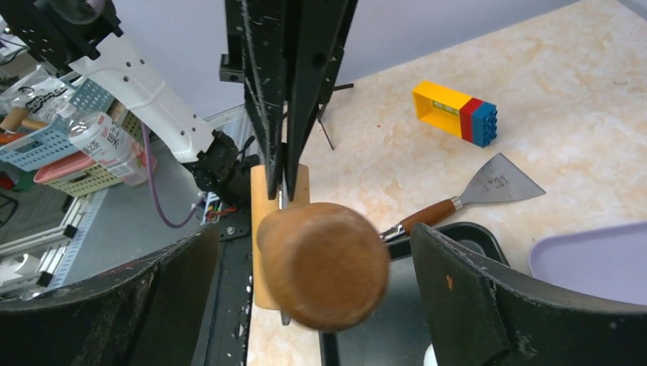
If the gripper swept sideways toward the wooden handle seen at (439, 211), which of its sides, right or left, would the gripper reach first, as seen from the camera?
Left

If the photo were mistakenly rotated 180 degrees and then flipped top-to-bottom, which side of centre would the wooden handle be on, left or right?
Left

